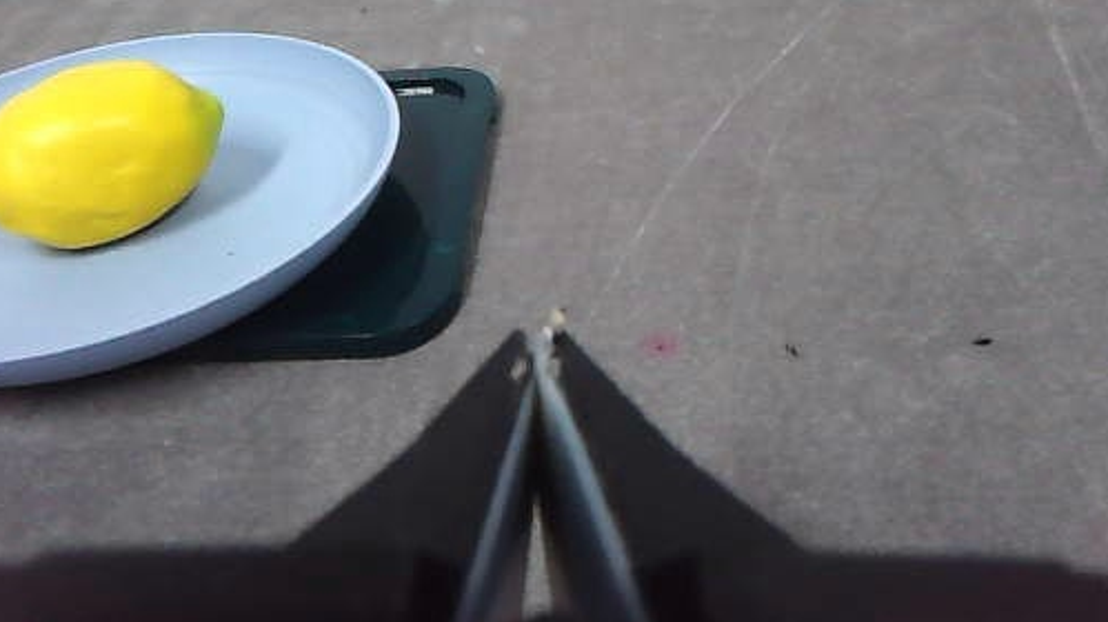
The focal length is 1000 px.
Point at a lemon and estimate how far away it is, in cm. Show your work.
Location: (103, 145)
Edge pixels: (58, 74), (135, 229)
Apparent size = sqrt((135 - 58)**2 + (229 - 74)**2) = 173 px
Physical size ~ 5.6 cm
Depth = focal length * physical size / apparent size = 1000 * 5.6 / 173 = 32.4 cm
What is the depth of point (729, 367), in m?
0.282
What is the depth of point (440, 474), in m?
0.091
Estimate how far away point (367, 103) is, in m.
0.368
